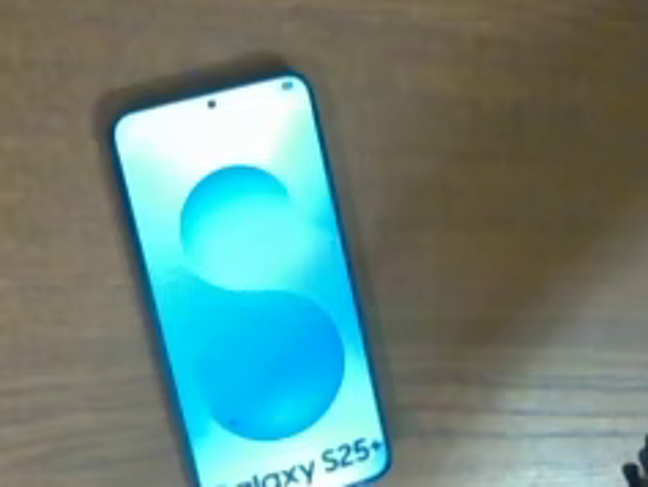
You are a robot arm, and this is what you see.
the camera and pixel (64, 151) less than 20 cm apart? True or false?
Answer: false
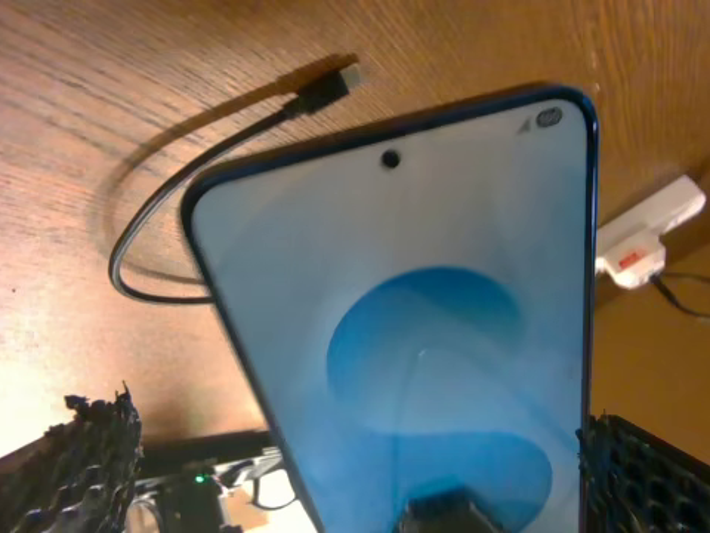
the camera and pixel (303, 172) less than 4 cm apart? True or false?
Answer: false
